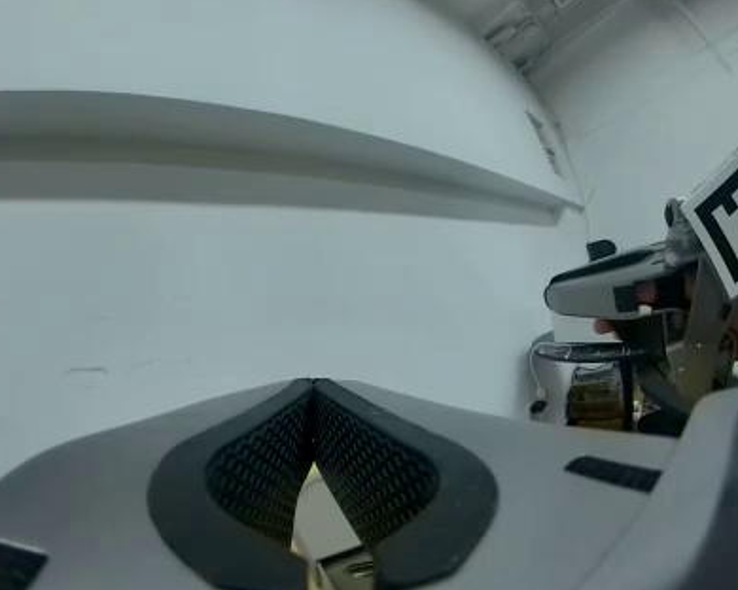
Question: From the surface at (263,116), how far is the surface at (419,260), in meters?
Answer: My estimate is 0.657m.

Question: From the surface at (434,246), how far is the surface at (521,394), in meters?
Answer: My estimate is 0.831m.

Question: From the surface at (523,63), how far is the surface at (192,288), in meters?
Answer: My estimate is 3.571m.

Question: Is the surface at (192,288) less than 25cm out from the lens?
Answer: no

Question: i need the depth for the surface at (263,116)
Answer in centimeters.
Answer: Maybe 51.3cm.

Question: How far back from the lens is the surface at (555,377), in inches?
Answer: About 60.3in from the camera.

